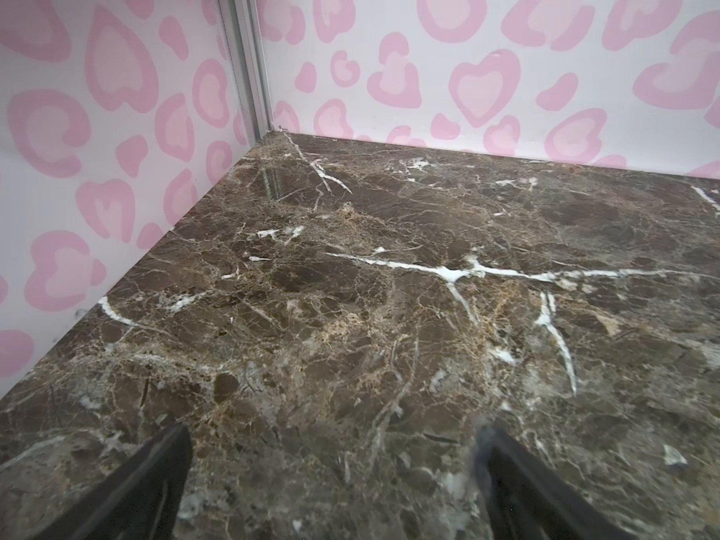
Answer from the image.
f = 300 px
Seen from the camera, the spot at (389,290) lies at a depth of 0.236 metres.
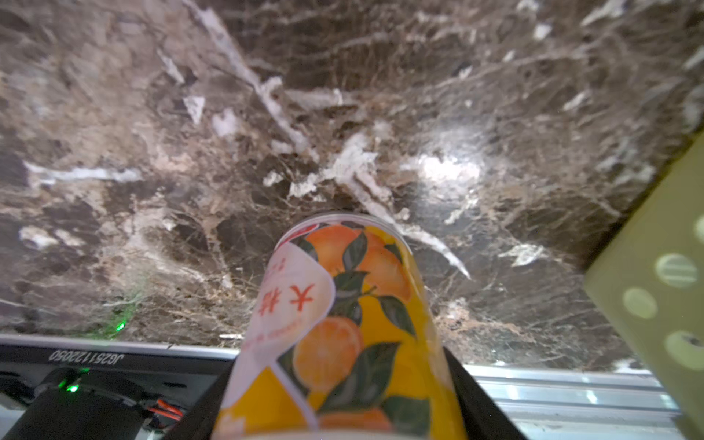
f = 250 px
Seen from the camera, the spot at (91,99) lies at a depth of 0.075 metres.
